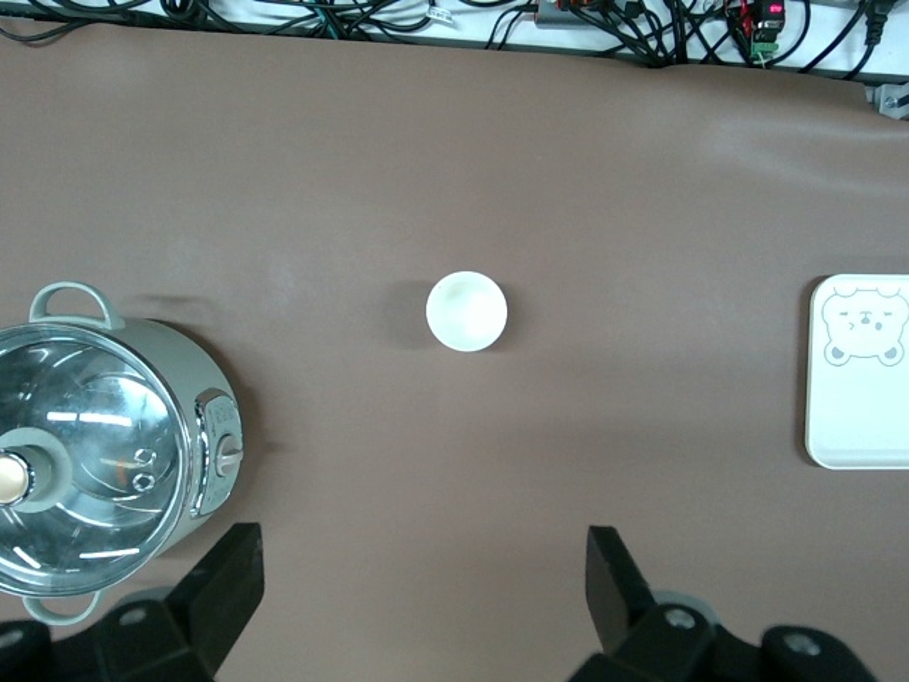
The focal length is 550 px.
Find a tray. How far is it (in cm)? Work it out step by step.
Position in the image: (858, 426)
Opposite edges: (856, 274), (856, 469)
Span in pixels = 469 - 274 = 195 px
Physical span ≈ 22.2 cm
Distance from the camera = focal length * physical span / span in pixels = 550 * 22.2 / 195 = 62.6 cm
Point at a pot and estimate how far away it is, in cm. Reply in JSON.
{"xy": [101, 455], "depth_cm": 53.3}
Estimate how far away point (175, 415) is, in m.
0.466
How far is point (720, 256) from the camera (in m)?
0.617
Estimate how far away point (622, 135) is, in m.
0.609
